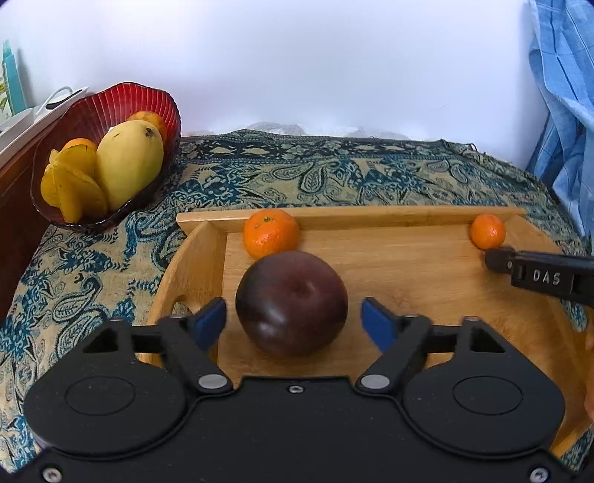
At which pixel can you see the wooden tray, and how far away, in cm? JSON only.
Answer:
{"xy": [408, 275], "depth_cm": 20.5}

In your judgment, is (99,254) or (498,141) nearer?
(99,254)

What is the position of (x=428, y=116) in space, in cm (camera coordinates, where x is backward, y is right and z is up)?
(-46.3, 25.9, 23.0)

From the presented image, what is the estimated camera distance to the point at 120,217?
0.808 feet

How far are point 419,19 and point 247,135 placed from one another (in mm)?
369

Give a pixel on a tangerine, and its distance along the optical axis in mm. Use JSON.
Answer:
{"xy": [271, 233], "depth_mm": 192}

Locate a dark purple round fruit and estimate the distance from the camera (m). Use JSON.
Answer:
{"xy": [292, 303], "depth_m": 0.138}

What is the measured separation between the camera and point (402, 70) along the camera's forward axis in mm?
405

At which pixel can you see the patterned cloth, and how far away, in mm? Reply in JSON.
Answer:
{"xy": [334, 175], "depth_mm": 316}

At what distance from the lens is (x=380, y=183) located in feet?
1.033

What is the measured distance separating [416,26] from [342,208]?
39.2 centimetres

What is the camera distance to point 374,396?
55mm

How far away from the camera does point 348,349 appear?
0.164 meters

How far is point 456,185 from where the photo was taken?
32.6 cm

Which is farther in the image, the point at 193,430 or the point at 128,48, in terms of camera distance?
the point at 128,48

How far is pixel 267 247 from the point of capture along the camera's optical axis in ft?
0.633

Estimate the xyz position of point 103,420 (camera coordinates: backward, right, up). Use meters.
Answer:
(-0.038, -0.041, -0.039)

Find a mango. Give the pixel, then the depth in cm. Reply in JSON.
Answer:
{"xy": [130, 164], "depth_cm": 22.9}

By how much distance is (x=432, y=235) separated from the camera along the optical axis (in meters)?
0.237

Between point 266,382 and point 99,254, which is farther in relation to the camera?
point 99,254

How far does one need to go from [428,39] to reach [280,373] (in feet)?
1.753

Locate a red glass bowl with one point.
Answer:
(93, 112)

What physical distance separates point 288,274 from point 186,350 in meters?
0.078
